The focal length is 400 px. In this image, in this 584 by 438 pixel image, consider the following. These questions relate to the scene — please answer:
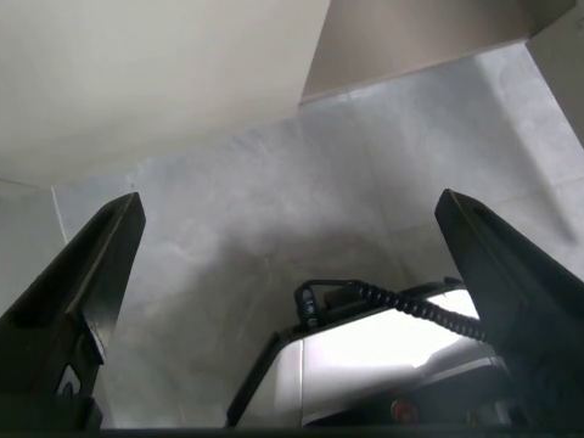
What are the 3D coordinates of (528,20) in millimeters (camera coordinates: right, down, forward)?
(369, -311, 648)

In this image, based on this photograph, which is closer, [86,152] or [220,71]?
[220,71]

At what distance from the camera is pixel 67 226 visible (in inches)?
25.97

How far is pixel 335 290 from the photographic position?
1.640ft

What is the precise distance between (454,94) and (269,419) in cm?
64.7

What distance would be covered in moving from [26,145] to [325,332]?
38.9 cm

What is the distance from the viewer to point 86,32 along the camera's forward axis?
259 mm

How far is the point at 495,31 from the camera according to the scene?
2.121 ft

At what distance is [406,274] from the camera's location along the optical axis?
2.400 feet

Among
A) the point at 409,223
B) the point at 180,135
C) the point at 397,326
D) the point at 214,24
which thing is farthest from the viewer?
the point at 409,223

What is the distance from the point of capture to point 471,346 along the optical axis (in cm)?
47.5

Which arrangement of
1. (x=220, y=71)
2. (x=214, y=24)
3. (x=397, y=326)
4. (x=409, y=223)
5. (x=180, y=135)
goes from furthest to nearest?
(x=409, y=223) → (x=180, y=135) → (x=397, y=326) → (x=220, y=71) → (x=214, y=24)

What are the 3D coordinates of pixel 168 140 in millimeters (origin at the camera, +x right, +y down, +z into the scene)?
(-176, -111, 555)

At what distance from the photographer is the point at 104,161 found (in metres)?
0.546

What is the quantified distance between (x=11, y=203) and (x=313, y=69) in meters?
0.480

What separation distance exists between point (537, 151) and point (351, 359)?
1.876ft

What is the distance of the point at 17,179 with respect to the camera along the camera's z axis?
0.494 m

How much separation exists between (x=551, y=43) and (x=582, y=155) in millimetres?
261

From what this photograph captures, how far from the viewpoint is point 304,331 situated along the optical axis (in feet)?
1.552

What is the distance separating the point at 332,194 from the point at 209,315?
307 mm

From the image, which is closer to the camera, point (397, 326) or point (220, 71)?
point (220, 71)

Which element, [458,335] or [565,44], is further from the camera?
[565,44]

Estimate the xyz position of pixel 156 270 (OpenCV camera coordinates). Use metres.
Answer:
(-0.238, 0.091, 0.679)
